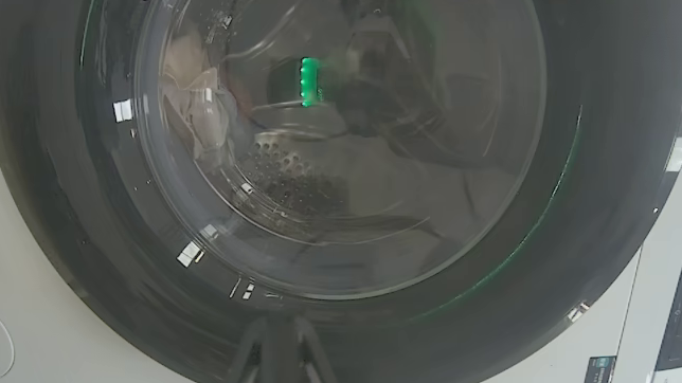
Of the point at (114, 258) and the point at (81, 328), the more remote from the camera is the point at (81, 328).
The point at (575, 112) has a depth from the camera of 37.5 cm.
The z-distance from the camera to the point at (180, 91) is 41.0 cm.
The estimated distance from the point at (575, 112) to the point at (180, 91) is 28.8 cm.
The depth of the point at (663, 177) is 36.7 cm.
